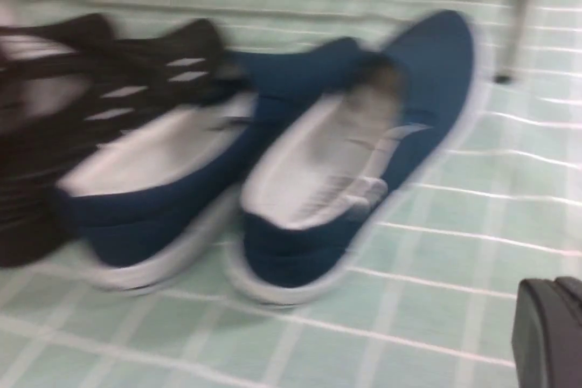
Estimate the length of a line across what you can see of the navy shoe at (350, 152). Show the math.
True size: about 7.9 cm
Endpoints: (305, 113), (397, 193)
Size in the image = sqrt((397 - 305)^2 + (193 - 113)^2) = 122 px
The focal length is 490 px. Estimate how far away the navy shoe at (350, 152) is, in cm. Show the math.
Distance from the camera = focal length * true size / size in the image = 490 * 7.9 / 122 = 31.7 cm
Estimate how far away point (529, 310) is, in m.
0.098
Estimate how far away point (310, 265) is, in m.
0.285
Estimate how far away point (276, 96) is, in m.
0.331
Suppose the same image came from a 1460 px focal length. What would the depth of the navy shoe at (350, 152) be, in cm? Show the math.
Distance from the camera = focal length * true size / size in the image = 1460 * 7.9 / 122 = 94.5 cm
